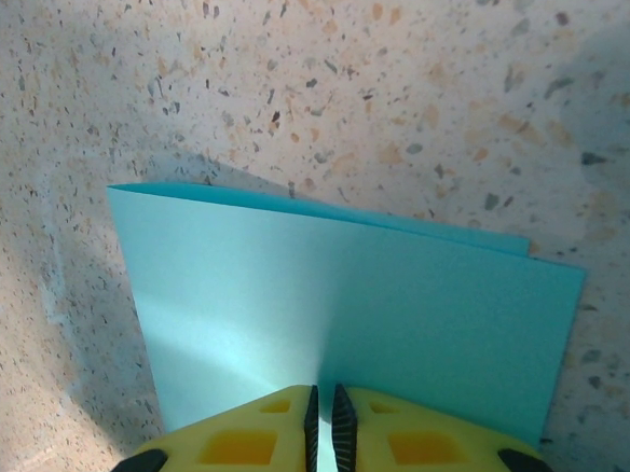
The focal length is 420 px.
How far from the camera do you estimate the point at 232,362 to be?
10.8 centimetres

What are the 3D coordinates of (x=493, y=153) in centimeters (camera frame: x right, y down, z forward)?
(2.7, -1.2, 6.2)

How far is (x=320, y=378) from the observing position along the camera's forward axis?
0.091 meters

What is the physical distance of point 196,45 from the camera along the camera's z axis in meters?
0.093

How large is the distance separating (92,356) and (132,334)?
3.7 centimetres

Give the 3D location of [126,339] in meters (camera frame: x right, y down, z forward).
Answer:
(-0.064, 0.036, 0.144)

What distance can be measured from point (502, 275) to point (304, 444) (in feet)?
0.136

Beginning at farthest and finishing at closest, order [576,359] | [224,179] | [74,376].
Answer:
[74,376] → [224,179] → [576,359]

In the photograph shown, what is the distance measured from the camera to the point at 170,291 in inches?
4.58

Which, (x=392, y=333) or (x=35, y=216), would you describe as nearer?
(x=392, y=333)

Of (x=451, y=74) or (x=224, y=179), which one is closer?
(x=451, y=74)

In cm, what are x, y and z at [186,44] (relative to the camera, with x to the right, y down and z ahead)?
(-2.9, -4.2, 9.5)

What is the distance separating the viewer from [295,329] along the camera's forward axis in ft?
0.301

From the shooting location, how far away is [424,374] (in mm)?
76

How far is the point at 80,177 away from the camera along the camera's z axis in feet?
0.448

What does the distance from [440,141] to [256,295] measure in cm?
5.3

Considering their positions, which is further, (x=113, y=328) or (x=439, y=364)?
(x=113, y=328)

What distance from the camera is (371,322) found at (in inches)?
3.14

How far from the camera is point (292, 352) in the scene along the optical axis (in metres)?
0.094

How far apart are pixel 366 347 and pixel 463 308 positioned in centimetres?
2.2

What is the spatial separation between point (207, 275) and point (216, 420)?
0.136ft

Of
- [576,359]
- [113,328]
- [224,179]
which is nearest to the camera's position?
[576,359]
